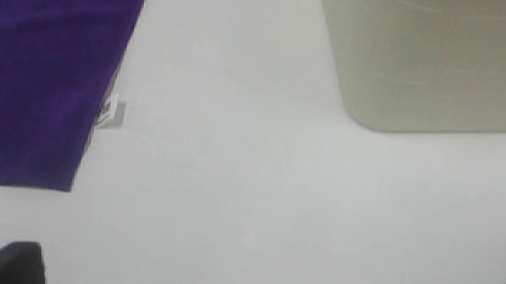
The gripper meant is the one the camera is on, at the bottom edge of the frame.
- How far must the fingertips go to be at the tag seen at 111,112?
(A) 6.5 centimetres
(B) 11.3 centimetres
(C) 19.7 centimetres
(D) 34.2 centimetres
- D
